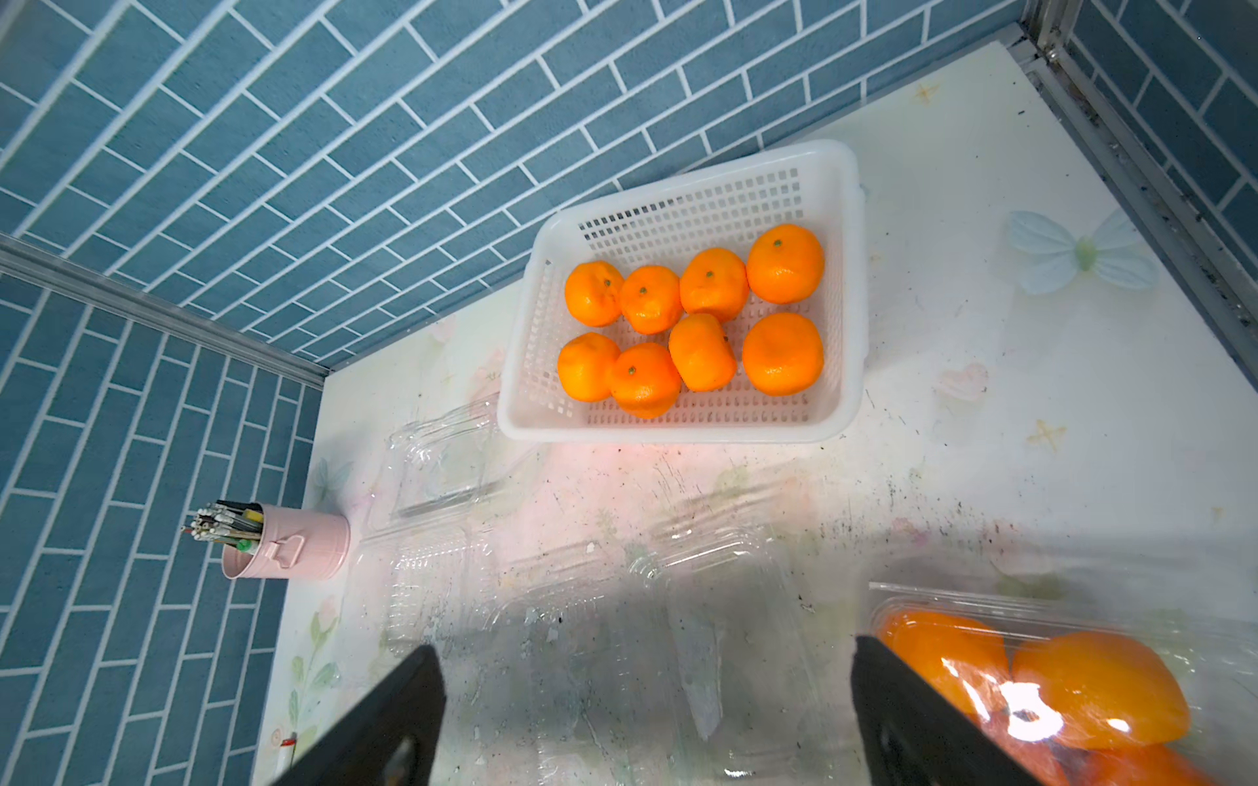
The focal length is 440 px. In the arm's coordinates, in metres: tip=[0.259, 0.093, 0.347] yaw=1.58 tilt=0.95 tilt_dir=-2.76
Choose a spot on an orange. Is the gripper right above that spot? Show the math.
Orange: pixel (783, 355)
Where the gripper would land: (817, 619)
Gap right in the picture ≈ 0.008 m (measured in the arm's xy plane; from this camera angle, the point appears left of the landing spot)
Gap up in the picture ≈ 0.202 m
Picture right, in the arm's axes = (cos(yaw), sin(yaw)) = (cos(1.58), sin(1.58)) = (-0.009, 1.000)
Picture up, in the arm's axes = (-sin(yaw), cos(yaw)) = (-1.000, -0.009)
Move = gap right × picture right + gap up × picture up = 0.008 × (-0.009, 1.000) + 0.202 × (-1.000, -0.009) = (-0.202, 0.006) m
Target = tip + move = (0.259, 0.093) + (-0.202, 0.006) = (0.057, 0.099) m
Distance to move = √((-0.202)² + 0.006²) = 0.202 m
Lined up (within 0.02 m)? 0.202 ≥ 0.02, so no
